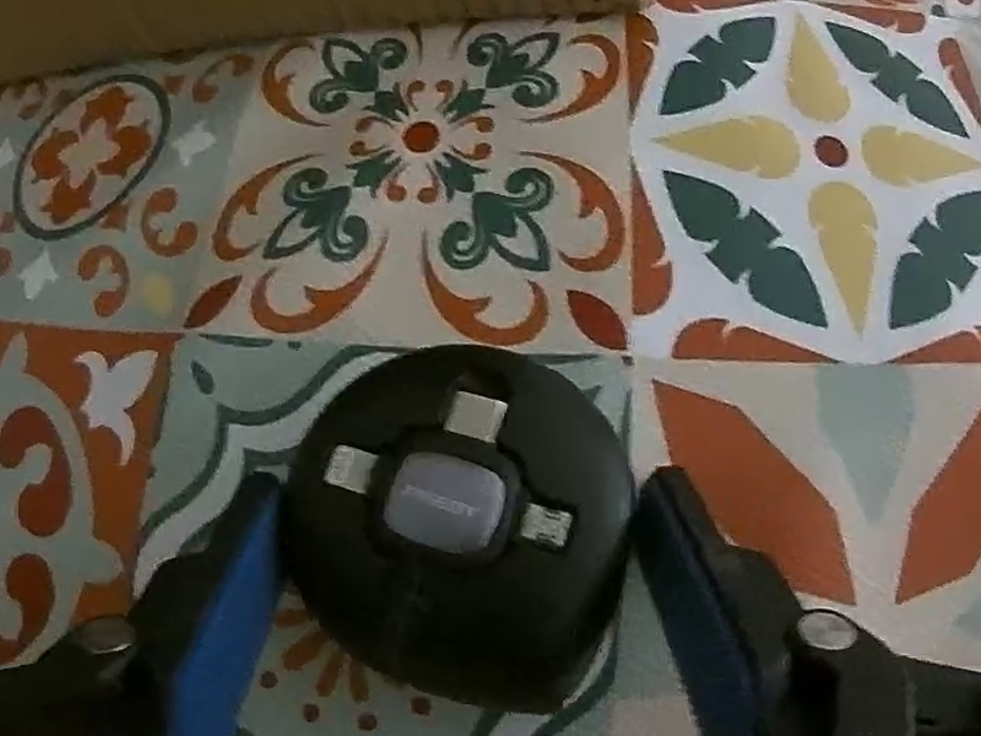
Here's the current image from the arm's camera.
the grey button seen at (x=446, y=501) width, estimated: 1.6 cm
